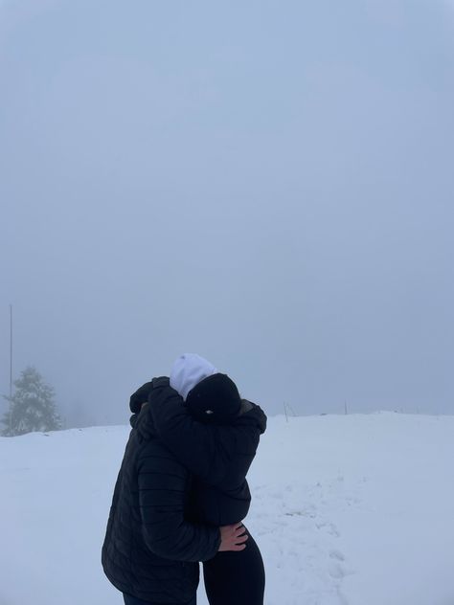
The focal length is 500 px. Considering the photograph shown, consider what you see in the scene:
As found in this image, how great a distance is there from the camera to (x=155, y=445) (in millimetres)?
2115

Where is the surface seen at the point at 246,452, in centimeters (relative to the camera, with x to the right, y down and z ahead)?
(9, 65, 219)

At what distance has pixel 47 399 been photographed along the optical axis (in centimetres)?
2819

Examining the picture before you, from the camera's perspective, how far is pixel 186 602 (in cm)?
225

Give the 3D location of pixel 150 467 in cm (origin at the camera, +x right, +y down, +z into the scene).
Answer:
(-31, 68, 207)

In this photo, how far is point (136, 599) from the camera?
2.24 metres

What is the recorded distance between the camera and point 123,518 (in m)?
2.29

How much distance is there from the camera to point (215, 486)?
2.21m

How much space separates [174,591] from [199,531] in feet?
1.02

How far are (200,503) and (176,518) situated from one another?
18 centimetres

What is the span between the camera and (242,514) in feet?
7.62

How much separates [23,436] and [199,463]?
965cm

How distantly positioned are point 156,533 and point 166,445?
355mm

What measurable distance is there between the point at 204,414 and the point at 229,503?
1.47ft

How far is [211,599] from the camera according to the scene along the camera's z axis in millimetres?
2389

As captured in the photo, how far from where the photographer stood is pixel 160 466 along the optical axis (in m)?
2.07

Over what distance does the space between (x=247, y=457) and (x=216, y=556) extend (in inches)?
21.0

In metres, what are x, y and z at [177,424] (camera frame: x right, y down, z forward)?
(-0.20, 0.50, 2.08)
